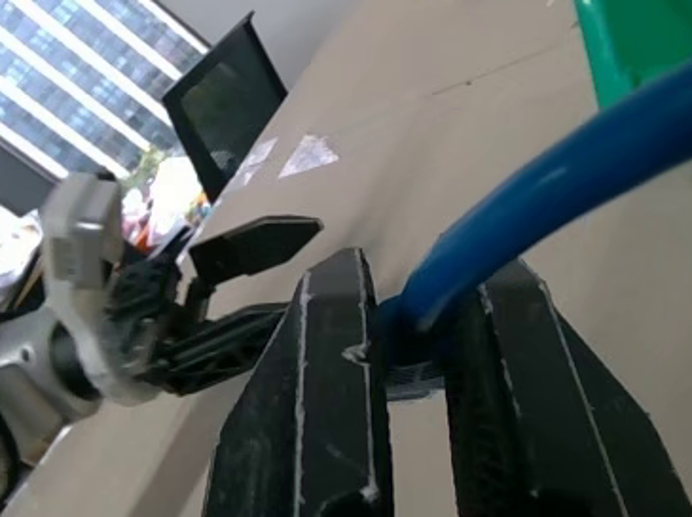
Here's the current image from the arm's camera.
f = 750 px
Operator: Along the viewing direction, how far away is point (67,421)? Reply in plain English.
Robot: Its depth is about 381 mm.
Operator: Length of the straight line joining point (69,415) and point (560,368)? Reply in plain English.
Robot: Looks like 350 mm.
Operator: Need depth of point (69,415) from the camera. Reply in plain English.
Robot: Its depth is about 375 mm.
